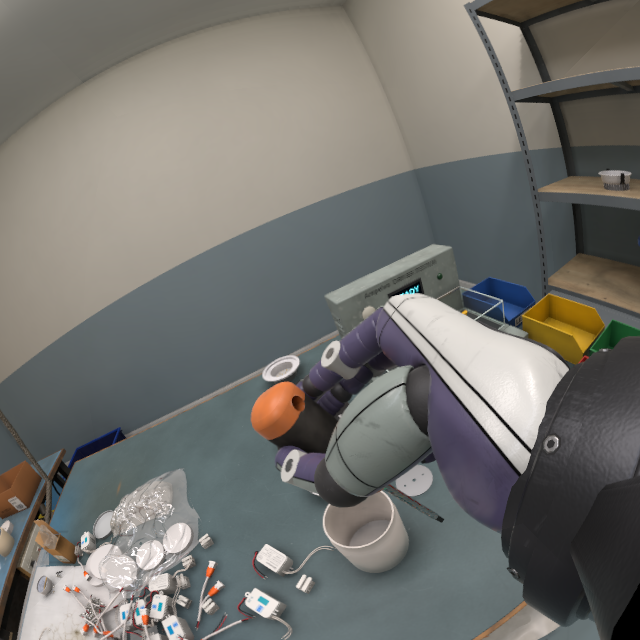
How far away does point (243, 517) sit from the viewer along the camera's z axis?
0.44 meters

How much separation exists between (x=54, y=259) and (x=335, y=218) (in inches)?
85.39

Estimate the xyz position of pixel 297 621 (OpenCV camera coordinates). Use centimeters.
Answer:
(-2.9, 38.9, 24.8)

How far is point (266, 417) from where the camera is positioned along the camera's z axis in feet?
0.48

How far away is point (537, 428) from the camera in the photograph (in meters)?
0.04

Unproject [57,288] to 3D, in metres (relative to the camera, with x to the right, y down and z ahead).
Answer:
(-1.951, -0.234, 1.627)

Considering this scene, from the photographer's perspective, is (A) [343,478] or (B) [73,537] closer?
(A) [343,478]

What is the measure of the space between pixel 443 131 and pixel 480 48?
71.2 centimetres

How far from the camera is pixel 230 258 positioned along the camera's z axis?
2017 millimetres

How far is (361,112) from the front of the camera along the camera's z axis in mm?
1961

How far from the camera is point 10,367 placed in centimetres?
158.5

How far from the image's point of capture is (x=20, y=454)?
67.59 inches

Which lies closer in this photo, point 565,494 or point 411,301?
point 565,494

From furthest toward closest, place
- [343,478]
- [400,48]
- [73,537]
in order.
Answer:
1. [400,48]
2. [73,537]
3. [343,478]

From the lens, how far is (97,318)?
180.3 cm

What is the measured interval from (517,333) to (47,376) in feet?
9.76

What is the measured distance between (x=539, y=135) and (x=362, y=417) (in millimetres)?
1808

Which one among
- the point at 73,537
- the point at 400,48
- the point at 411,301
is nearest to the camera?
the point at 411,301

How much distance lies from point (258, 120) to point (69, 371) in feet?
7.93

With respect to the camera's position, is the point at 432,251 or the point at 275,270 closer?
the point at 432,251

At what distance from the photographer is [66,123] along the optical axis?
1285 millimetres

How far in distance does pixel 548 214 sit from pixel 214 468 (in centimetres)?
192.3

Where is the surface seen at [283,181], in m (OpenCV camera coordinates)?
(-0.259, -0.982, 1.968)
